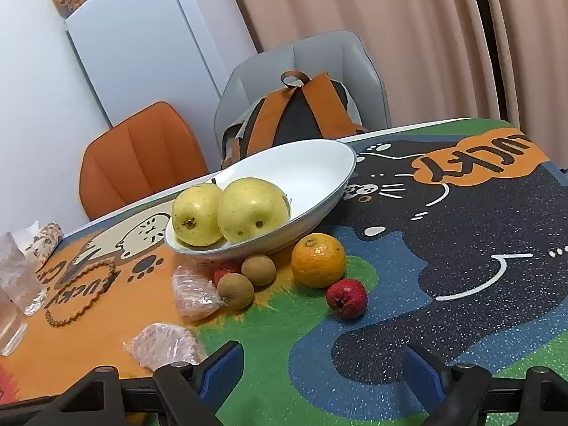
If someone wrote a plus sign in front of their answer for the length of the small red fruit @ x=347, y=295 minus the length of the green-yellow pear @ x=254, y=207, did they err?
Yes
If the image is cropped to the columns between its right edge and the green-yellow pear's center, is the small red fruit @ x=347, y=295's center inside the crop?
Yes
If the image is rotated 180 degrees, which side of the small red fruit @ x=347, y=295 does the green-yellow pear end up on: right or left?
Right
